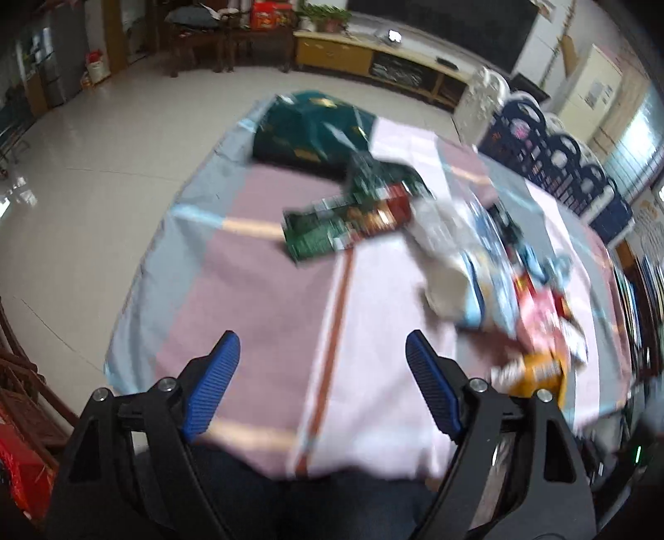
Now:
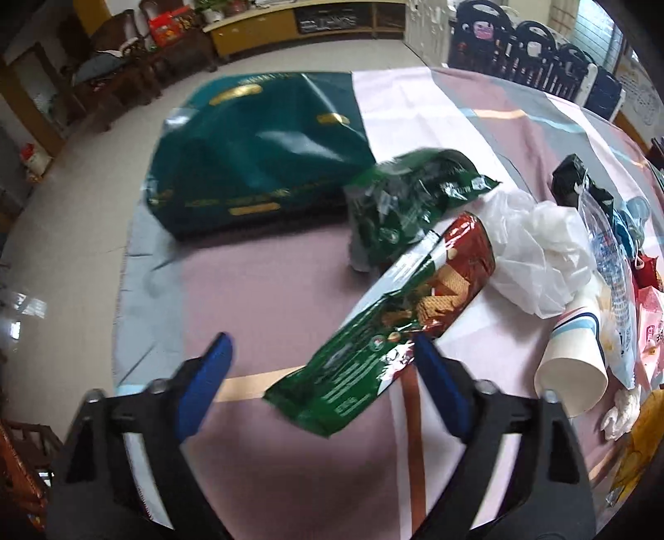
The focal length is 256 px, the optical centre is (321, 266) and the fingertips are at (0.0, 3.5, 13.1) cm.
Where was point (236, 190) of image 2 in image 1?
[302, 142]
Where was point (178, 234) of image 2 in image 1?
[255, 152]
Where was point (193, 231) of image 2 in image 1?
[266, 154]
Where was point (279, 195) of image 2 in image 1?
[321, 154]
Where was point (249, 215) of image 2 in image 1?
[301, 157]
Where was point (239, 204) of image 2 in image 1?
[301, 149]
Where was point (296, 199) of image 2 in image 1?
[328, 159]
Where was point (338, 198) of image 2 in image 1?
[346, 165]
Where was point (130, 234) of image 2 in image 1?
[221, 143]
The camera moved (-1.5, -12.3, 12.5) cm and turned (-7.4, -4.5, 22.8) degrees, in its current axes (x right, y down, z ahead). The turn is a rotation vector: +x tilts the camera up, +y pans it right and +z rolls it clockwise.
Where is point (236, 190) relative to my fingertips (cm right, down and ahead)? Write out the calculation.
Match in image 1: (302, 142)
Lens distortion: too large to triangulate
Depth ≈ 13.8 cm
Right of the camera ≈ -5.0 cm
Down from the camera ≈ -4.4 cm
Offset = (right, down, depth) − fingertips = (-5.0, -4.4, 13.8) − (0.0, 3.5, 13.1) = (-5.0, -7.9, 0.7) cm
Between the fingers? no
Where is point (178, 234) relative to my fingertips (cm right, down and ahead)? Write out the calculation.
Match in image 1: (255, 152)
Lens distortion: too large to triangulate
Depth ≈ 16.3 cm
Right of the camera ≈ -10.4 cm
Down from the camera ≈ -2.3 cm
Offset = (right, down, depth) − fingertips = (-10.4, -2.3, 16.3) − (0.0, 3.5, 13.1) = (-10.4, -5.8, 3.2) cm
Between the fingers? no
